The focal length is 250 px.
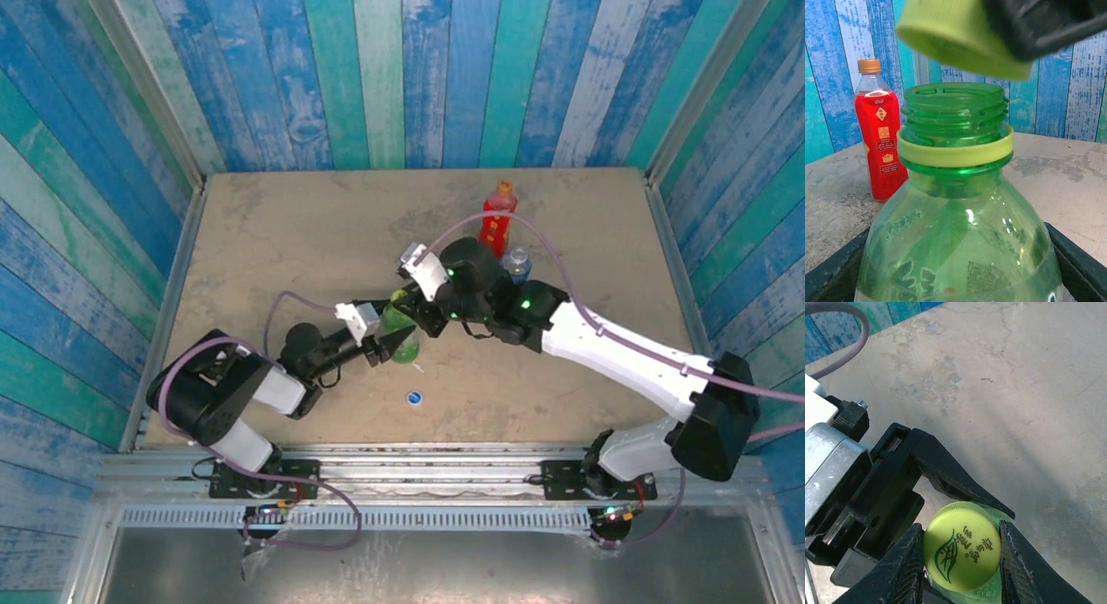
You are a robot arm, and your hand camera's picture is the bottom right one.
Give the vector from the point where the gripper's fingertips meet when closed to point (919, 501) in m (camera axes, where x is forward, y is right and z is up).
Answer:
(0.110, -0.033, -0.008)

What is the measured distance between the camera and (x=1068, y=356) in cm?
44.7

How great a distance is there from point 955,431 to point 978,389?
0.094 metres

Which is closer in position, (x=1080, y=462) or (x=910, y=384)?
(x=1080, y=462)

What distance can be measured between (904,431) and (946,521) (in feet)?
0.319

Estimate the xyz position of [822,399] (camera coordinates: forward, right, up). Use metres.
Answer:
(0.110, -0.060, 0.024)

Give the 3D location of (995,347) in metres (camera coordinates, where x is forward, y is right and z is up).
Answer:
(0.477, 0.077, 0.205)

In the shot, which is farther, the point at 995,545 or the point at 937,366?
the point at 937,366

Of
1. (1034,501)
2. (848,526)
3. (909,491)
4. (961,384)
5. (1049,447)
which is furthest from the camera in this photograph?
(961,384)

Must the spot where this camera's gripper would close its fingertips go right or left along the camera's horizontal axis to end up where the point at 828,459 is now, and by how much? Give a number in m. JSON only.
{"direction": "left", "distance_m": 0.052}

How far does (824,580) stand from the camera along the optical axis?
306 mm

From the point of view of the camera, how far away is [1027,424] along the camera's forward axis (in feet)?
1.270

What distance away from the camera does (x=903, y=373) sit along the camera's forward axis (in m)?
0.466

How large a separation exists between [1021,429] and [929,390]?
0.577 feet

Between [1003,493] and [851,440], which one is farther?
[1003,493]

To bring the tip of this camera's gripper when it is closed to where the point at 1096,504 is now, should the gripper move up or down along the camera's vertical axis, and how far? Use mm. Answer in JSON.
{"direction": "down", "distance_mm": 35}

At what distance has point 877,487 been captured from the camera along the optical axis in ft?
0.504

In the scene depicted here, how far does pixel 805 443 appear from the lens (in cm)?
9.5

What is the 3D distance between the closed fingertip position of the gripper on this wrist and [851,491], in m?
0.061

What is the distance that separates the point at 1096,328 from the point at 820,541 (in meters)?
0.571

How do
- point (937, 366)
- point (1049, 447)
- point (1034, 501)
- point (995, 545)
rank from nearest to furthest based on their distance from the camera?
1. point (995, 545)
2. point (1034, 501)
3. point (1049, 447)
4. point (937, 366)

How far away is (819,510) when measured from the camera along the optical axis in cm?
9.2

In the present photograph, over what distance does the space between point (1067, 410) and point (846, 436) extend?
0.370 m

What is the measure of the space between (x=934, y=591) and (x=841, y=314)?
59.2 centimetres

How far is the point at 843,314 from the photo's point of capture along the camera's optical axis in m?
0.530

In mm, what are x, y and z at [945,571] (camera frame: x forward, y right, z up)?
(87, -4, -42)

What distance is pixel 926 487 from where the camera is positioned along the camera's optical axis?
13.90 inches
